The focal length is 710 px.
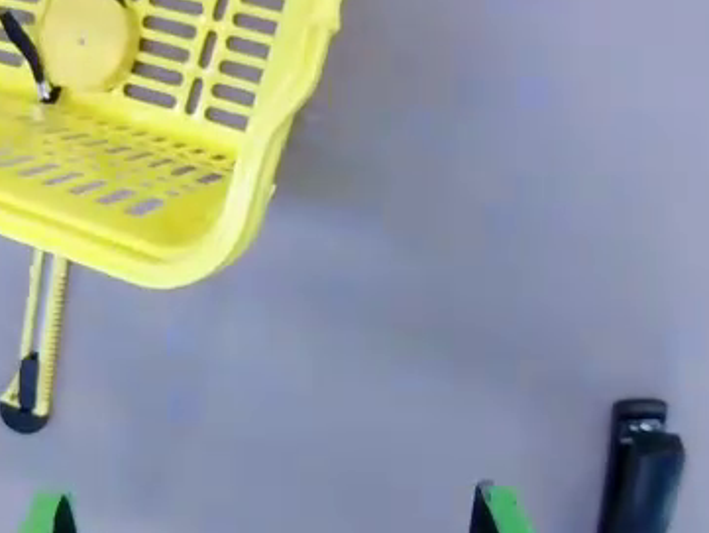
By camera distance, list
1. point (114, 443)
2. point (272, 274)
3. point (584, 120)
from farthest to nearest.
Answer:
point (114, 443), point (272, 274), point (584, 120)

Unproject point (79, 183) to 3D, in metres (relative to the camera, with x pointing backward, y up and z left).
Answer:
(-0.252, 0.031, 0.102)

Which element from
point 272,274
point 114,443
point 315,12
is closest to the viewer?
point 315,12

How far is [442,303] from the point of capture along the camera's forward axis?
15.57 inches

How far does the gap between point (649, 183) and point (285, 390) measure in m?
0.24

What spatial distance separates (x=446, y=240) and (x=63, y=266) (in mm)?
230

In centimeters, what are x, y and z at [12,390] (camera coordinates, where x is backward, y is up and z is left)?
(-42.7, -8.1, 22.3)

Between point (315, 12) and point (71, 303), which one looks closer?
point (315, 12)

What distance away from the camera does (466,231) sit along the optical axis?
0.39 m

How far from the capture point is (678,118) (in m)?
0.37

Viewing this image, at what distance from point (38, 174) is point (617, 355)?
315 millimetres

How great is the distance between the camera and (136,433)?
1.404 feet

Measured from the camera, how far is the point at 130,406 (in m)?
0.43

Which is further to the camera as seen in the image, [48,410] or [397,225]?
[48,410]

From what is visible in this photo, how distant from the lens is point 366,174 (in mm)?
390

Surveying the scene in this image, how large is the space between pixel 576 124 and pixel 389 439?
20.7 centimetres

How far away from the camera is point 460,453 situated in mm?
406

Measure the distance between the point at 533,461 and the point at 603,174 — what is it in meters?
0.17

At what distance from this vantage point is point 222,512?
42.9 centimetres

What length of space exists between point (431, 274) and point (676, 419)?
17.3 cm

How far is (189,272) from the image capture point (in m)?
0.21

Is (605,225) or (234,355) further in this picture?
(234,355)

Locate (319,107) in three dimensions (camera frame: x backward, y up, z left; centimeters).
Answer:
(-38.7, 8.8, 1.8)
